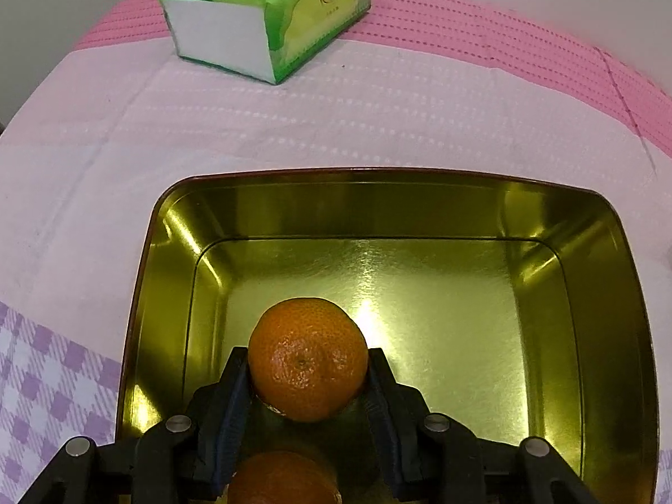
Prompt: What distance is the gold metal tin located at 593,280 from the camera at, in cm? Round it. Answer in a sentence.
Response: The distance between the lens and the gold metal tin located at 593,280 is 11 centimetres.

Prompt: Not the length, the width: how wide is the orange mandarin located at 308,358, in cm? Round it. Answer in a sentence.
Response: The real width of the orange mandarin located at 308,358 is roughly 4 centimetres.

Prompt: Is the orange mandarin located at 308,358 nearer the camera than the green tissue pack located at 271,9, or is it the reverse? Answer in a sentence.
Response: Of the two, the orange mandarin located at 308,358 and the green tissue pack located at 271,9, the one nearest the camera is the orange mandarin.

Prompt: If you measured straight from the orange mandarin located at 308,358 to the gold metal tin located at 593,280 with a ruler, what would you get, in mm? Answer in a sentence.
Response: The straight-line distance between the orange mandarin located at 308,358 and the gold metal tin located at 593,280 is 124 millimetres.

